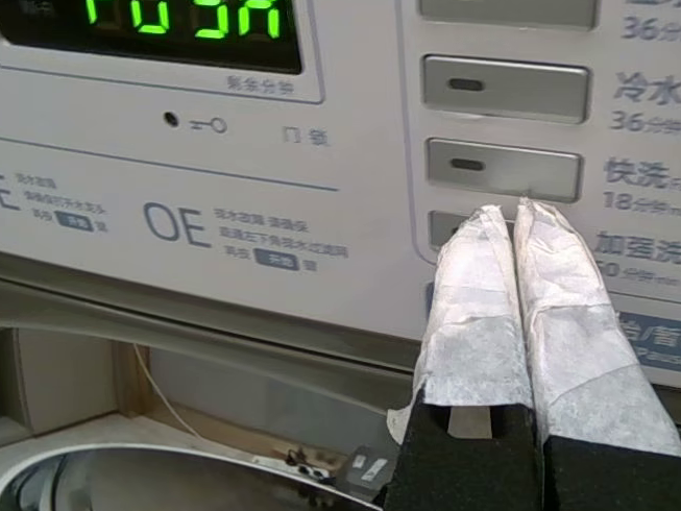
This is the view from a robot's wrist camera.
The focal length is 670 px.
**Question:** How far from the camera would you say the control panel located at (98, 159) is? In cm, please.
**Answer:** 19.1 centimetres

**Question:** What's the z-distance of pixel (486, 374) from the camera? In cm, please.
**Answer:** 9.1 centimetres

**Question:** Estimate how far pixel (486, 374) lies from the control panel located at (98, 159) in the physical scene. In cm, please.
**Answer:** 13.6 centimetres

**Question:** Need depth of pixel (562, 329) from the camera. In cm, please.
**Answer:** 9.7 centimetres

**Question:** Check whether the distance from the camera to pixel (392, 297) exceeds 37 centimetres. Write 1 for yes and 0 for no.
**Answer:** 0

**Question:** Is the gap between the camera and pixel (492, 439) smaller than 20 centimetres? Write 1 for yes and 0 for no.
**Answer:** 1

